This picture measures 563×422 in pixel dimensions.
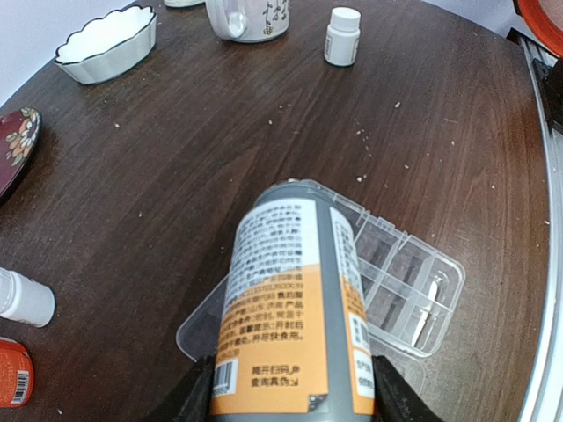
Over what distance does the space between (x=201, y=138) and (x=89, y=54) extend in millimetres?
250

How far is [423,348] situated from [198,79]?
0.308 m

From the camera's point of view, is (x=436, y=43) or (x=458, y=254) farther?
(x=436, y=43)

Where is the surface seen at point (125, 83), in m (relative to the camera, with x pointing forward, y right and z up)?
(0.276, -0.186, 0.154)

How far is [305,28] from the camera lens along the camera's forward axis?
32.5 cm

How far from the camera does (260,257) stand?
0.315ft

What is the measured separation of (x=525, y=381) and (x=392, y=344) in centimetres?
11.9

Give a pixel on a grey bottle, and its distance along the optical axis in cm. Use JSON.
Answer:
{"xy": [295, 309], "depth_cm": 7.9}

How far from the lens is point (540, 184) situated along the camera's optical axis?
224 millimetres

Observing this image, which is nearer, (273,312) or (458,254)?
(273,312)

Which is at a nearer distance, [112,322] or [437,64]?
[112,322]

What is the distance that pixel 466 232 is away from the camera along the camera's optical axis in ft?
0.651

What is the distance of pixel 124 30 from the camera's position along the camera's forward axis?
0.988 ft

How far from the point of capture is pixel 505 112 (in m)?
0.269

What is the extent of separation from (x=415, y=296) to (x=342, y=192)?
90 mm

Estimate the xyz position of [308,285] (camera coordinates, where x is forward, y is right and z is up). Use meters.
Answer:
(0.085, 0.005, -0.019)

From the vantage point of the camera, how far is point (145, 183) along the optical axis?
0.701 feet

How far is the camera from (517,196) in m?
0.216
